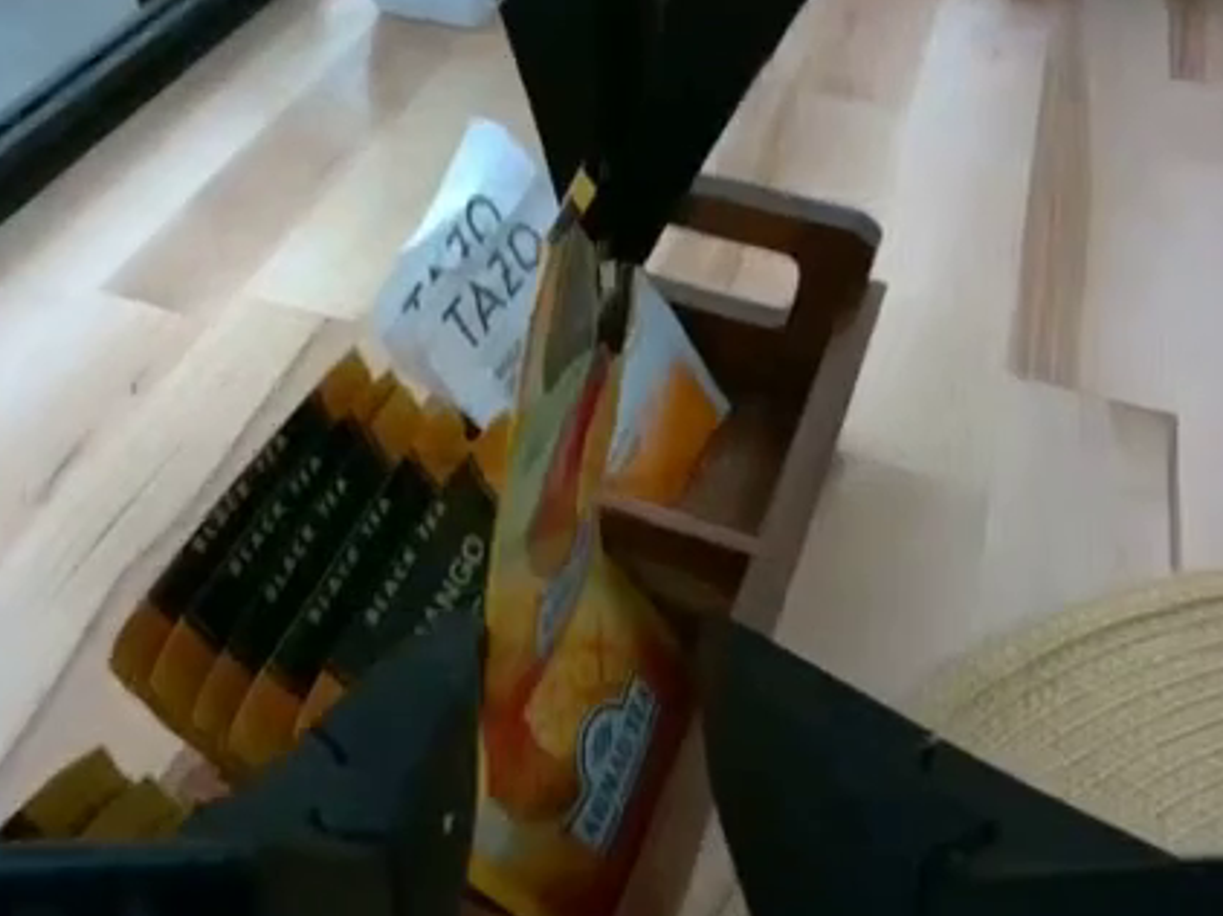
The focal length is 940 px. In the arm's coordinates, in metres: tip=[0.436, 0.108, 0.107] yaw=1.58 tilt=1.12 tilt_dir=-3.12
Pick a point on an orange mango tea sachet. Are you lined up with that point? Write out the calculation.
Orange mango tea sachet: at (569, 685)
Going straight down, the gripper lands at: (585, 876)
Error right in the image ≈ -0.002 m
Error up in the image ≈ 0.028 m
Image right, in the arm's axes = (cos(yaw), sin(yaw)) = (cos(1.58), sin(1.58)) = (-0.009, 1.000)
Image up, in the arm's axes = (-sin(yaw), cos(yaw)) = (-1.000, -0.009)
Move = error right × image right + error up × image up = -0.002 × (-0.009, 1.000) + 0.028 × (-1.000, -0.009) = (-0.028, -0.002) m
Goal = tip + move = (0.436, 0.108) + (-0.028, -0.002) = (0.408, 0.106) m
Length of the move = √((-0.028)² + (-0.002)²) = 0.028 m
Lined up (within 0.02 m)? 0.028 ≥ 0.02, so no
